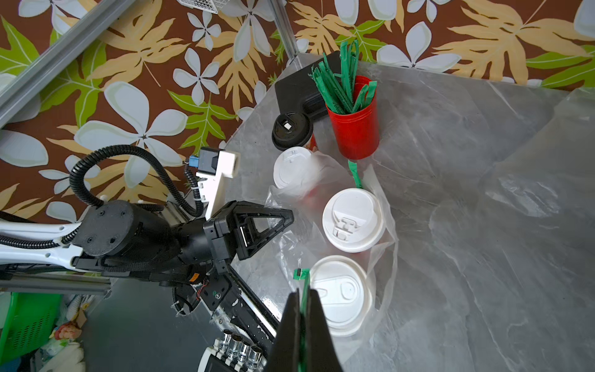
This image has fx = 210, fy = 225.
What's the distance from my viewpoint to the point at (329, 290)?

Looks like 10.7in.

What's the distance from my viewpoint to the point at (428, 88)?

Looks like 21.8in.

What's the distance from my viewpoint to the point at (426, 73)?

Looks like 22.6in.

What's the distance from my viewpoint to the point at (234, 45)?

Looks like 27.3in.

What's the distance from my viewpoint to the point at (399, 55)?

Looks like 24.4in.

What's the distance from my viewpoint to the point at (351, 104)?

Looks like 18.7in.

